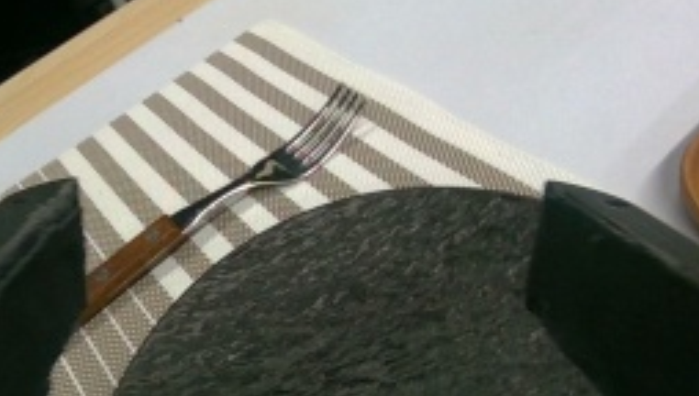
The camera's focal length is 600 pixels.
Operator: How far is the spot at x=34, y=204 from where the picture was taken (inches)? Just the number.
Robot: 3.1
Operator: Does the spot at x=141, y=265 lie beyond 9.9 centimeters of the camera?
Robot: Yes.
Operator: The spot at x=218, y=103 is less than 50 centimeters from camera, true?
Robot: Yes.
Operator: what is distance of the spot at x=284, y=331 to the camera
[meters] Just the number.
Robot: 0.212
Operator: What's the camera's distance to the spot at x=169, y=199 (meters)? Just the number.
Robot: 0.282
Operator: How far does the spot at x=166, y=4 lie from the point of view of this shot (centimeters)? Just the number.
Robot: 42.8
